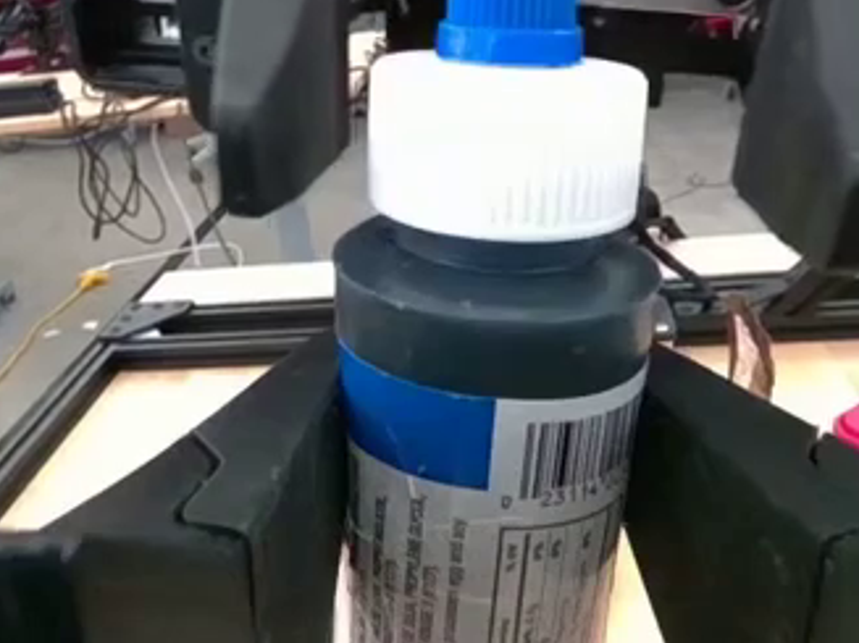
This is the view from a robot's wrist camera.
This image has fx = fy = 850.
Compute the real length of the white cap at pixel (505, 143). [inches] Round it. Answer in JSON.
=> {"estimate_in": 1}
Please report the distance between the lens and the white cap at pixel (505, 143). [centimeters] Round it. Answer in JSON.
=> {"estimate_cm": 8}
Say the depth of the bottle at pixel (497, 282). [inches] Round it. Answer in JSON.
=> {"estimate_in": 3}
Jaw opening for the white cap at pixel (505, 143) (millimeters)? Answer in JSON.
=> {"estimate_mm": 16}
